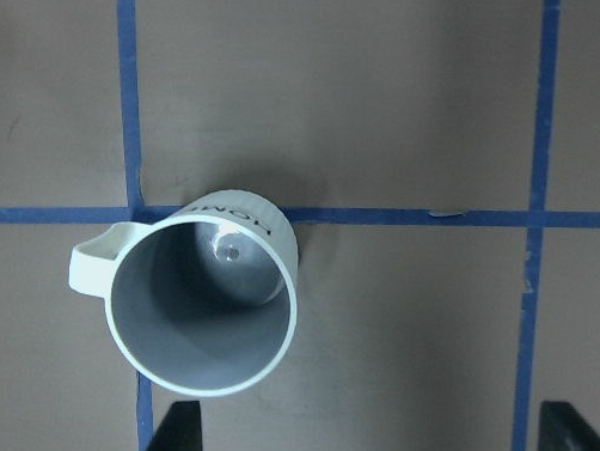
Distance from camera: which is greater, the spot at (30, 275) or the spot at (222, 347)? The spot at (30, 275), by depth.
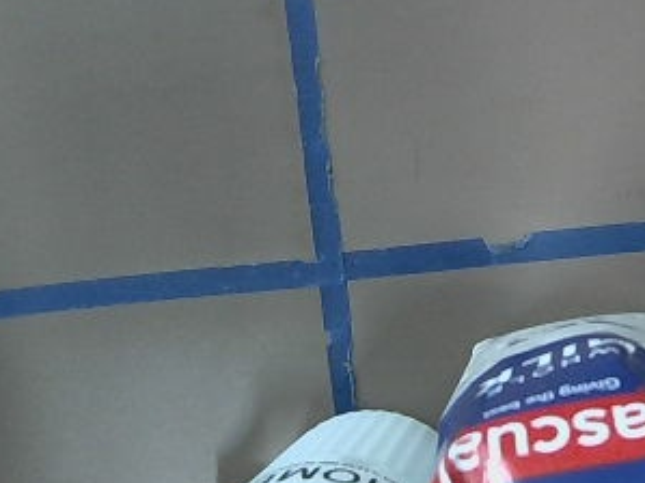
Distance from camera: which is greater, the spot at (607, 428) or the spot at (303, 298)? The spot at (303, 298), by depth.
